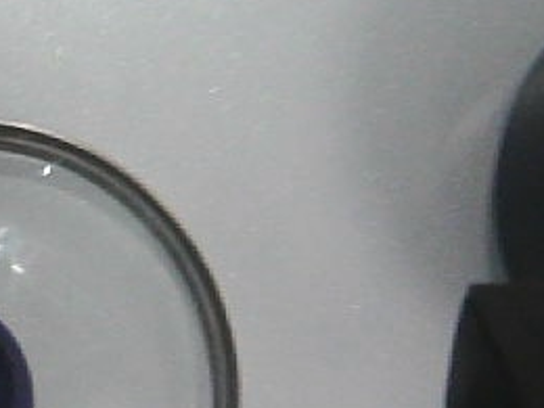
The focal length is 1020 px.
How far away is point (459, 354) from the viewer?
0.366 feet

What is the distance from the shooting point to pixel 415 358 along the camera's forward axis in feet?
1.056

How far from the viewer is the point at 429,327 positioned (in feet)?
1.062

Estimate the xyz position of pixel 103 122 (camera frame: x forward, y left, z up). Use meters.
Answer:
(0.322, 0.053, 0.026)

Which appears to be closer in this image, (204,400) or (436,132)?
(204,400)

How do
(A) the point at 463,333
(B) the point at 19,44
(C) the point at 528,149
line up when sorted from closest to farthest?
1. (A) the point at 463,333
2. (C) the point at 528,149
3. (B) the point at 19,44

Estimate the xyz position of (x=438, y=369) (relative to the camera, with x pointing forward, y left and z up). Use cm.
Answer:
(32.2, -5.0, -4.9)

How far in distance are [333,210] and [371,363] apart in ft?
0.155

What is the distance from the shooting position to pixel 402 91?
0.334 meters

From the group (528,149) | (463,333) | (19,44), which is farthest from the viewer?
(19,44)

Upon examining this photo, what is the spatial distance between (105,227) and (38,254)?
0.022m

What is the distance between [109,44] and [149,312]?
0.283 ft

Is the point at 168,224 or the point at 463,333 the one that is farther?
the point at 168,224

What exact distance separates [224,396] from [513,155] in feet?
0.366

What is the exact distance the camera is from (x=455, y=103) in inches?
13.20

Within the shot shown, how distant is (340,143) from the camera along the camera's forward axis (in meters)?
0.329

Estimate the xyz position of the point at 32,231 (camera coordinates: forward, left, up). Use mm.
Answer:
(313, 74, -8)

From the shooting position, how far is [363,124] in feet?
1.086

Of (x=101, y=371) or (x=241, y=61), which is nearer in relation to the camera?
(x=101, y=371)

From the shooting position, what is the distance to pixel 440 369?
322 mm

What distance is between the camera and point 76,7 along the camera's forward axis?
32.6cm

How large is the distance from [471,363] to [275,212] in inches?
8.55

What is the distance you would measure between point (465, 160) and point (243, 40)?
0.263 ft
